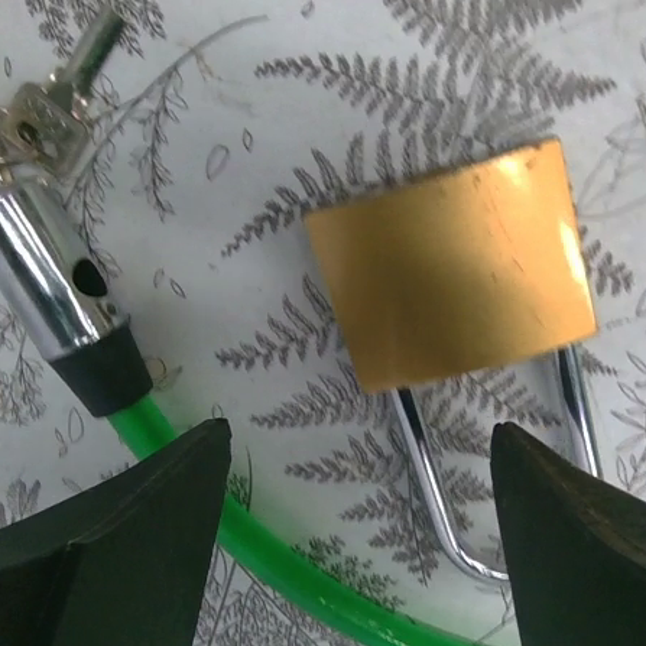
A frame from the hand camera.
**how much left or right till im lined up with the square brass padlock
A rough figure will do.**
0.02 m to the right.

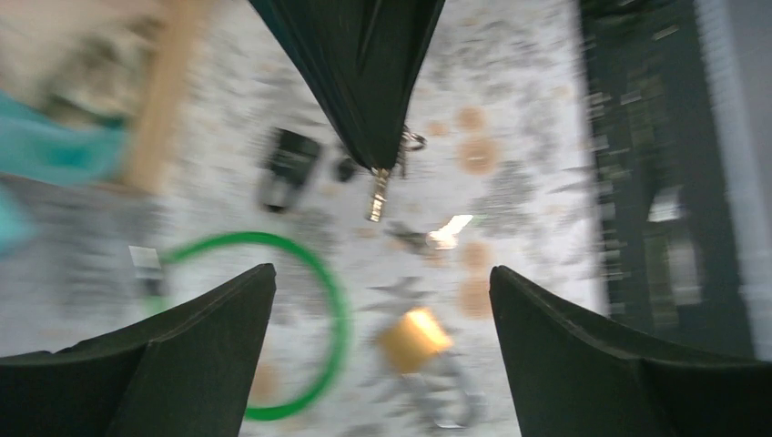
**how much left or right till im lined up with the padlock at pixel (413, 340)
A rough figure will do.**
0.03 m to the right.

